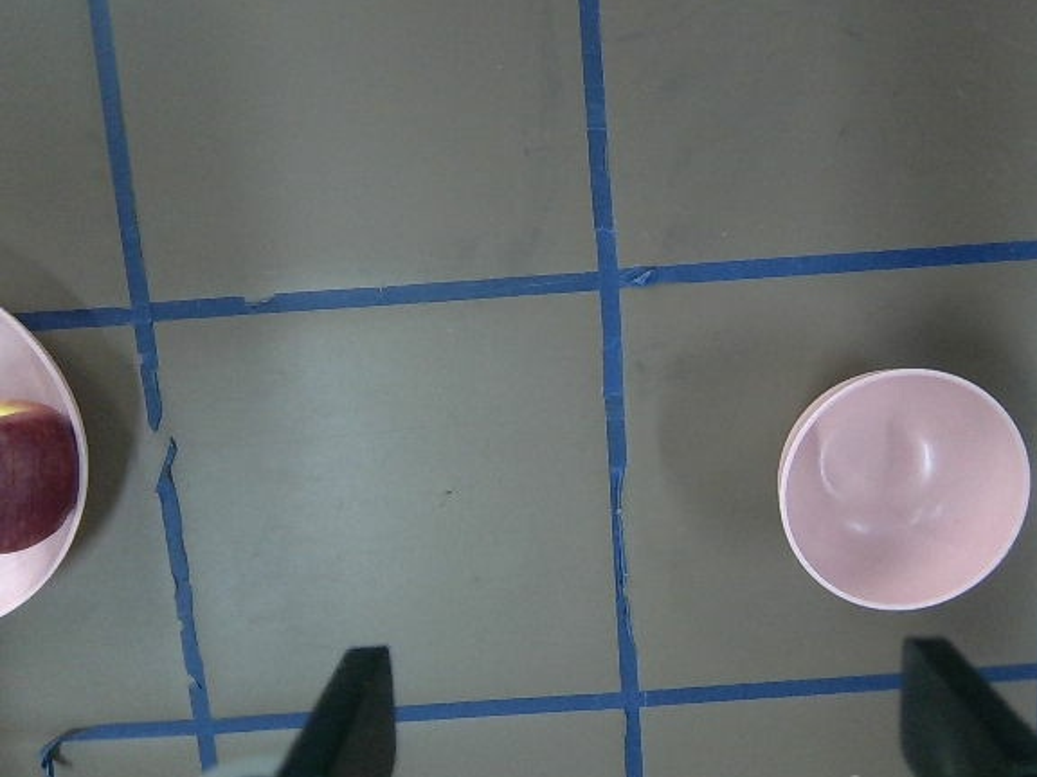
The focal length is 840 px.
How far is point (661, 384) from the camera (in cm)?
43.6
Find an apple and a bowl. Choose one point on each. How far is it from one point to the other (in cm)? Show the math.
Apple: at (38, 439), depth ≈ 39.1 cm
Bowl: at (906, 475), depth ≈ 44.1 cm
Gap across the image ≈ 42.7 cm
Depth gap = 44.1 - 39.1 = 5.0 cm
Total distance = √(gap across the image² + depth gap²) = √(42.7² + 5.0²) = 43.0 cm
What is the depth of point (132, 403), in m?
0.435
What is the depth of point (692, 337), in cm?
43.3
